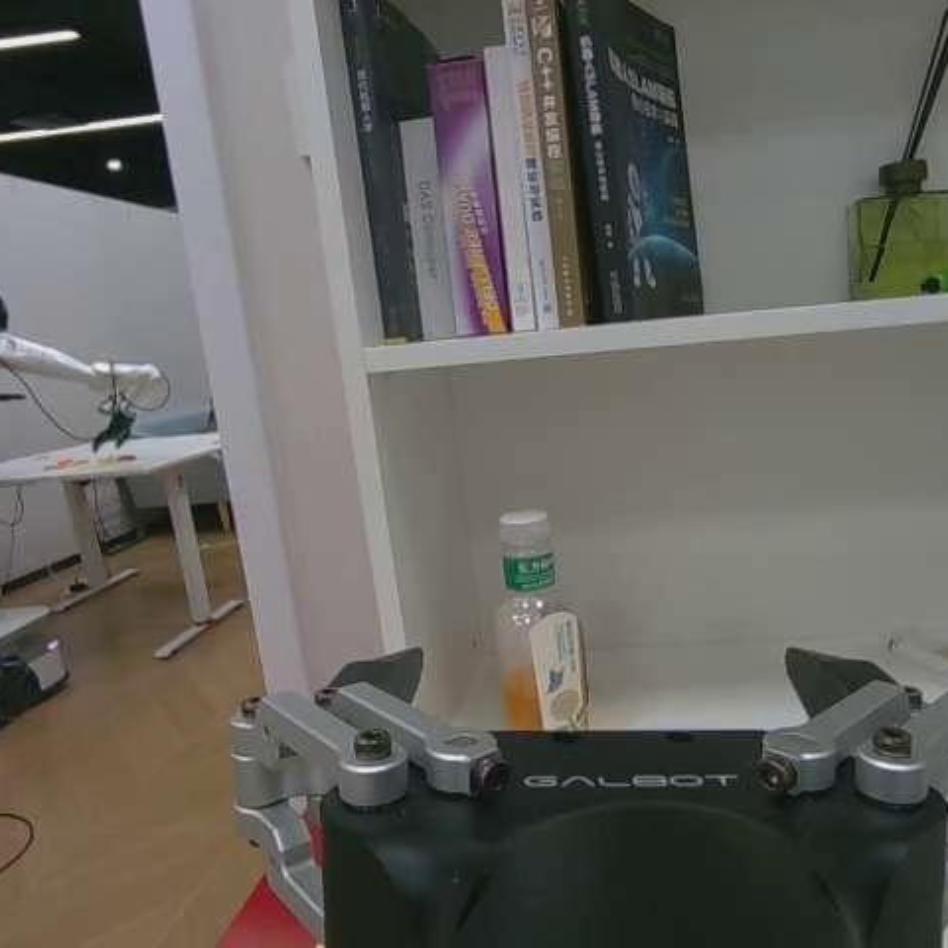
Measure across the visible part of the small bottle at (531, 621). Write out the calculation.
Real span ≈ 6.6 cm
Opposite edges: (496, 626), (576, 616)
Span in pixels = √((576 − 496)² + (626 − 616)²) = 81 px
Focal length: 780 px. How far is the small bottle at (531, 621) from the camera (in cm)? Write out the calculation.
Distance = focal length × real span / span in pixels = 780 × 6.6 / 81 = 63.6 cm
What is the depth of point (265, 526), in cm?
85.5
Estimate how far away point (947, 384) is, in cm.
75.3
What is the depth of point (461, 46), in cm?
69.0
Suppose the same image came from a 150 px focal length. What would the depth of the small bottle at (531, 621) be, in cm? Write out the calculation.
Distance = focal length × real span / span in pixels = 150 × 6.6 / 81 = 12.2 cm
